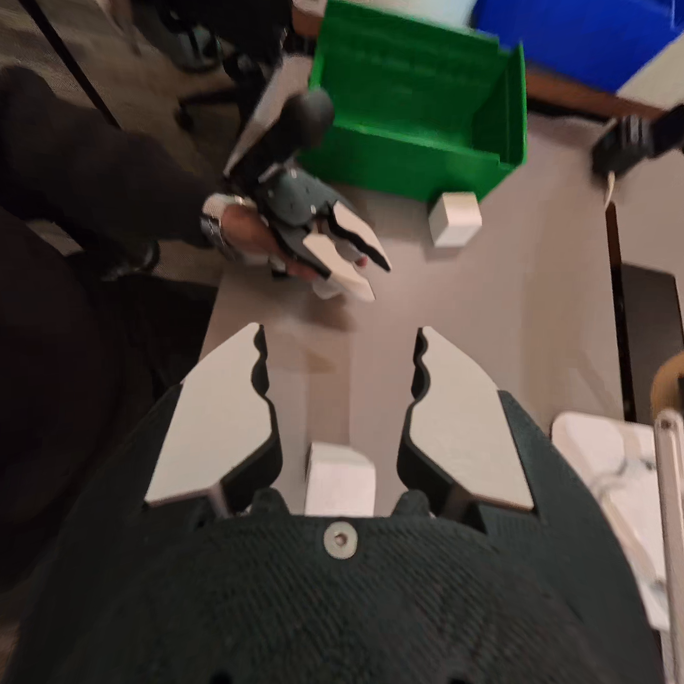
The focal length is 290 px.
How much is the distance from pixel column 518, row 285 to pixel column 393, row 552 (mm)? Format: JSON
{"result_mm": 479}
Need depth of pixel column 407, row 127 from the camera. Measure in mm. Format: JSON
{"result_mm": 479}
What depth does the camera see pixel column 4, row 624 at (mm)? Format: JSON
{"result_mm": 827}
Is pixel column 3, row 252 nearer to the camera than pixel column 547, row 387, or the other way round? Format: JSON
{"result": "pixel column 3, row 252"}
